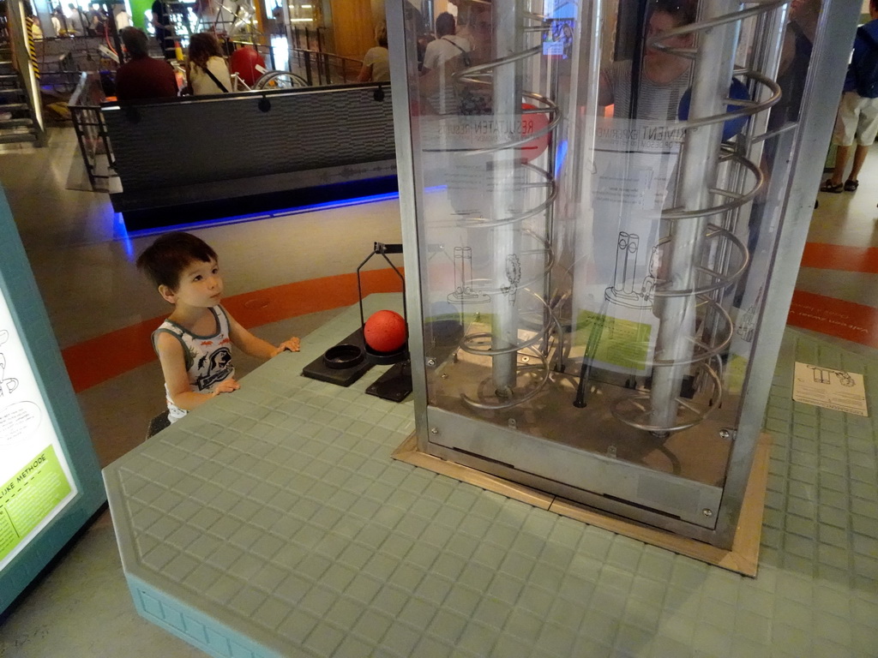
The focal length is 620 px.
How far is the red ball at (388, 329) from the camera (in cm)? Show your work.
Endpoints: (385, 309), (385, 354)
Physical span ≈ 6.8 cm
Span in the image = 354 − 309 = 45 px
Depth = focal length × physical span ÷ span in the image = 620 × 6.8 ÷ 45 = 93.7 cm
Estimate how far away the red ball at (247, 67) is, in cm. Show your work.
Endpoints: (231, 52), (261, 75)
Physical span ≈ 24.9 cm
Span in the image = √((261 − 231)² + (75 − 52)²) = 38 px
Depth = focal length × physical span ÷ span in the image = 620 × 24.9 ÷ 38 = 406.3 cm
